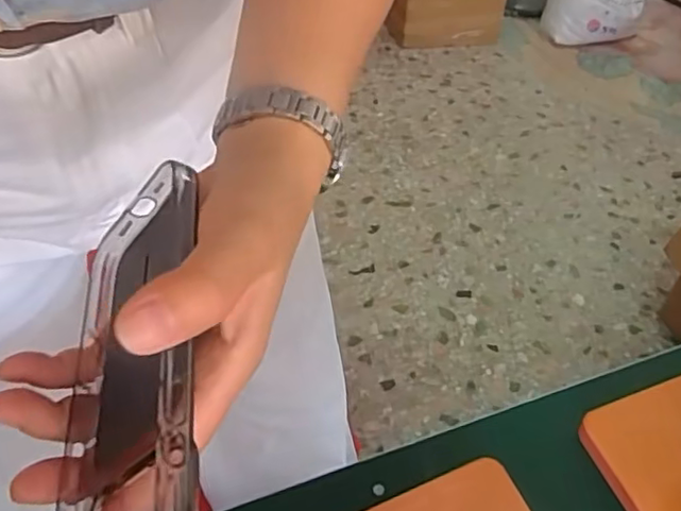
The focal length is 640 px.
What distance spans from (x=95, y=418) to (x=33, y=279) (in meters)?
0.283

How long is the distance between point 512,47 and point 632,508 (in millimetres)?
2201

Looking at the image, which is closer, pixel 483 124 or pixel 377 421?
pixel 377 421

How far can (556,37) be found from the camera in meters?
2.291

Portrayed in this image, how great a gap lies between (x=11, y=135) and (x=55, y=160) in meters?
0.029

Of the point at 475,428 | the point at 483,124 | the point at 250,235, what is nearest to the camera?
the point at 250,235

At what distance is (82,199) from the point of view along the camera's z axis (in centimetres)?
43.6

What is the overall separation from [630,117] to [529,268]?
863mm

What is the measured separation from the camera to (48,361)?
26.4cm

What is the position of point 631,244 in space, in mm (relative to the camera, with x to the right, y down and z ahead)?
(749, -27, 1547)

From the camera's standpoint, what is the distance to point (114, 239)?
295 mm

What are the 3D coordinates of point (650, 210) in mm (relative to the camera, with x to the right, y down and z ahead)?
(849, -121, 1641)

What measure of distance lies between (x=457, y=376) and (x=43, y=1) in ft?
3.638

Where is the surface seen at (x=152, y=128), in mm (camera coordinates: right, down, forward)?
(-115, -81, 429)

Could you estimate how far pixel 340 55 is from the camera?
0.313 meters

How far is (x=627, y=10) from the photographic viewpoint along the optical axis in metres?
2.184

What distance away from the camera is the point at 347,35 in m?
0.319

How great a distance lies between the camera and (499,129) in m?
1.922

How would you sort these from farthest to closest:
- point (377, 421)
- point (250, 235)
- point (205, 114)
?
point (377, 421) > point (205, 114) > point (250, 235)

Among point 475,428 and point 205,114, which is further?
point 205,114

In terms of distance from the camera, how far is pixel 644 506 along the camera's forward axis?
0.318 m

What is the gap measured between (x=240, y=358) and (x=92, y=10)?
0.161m
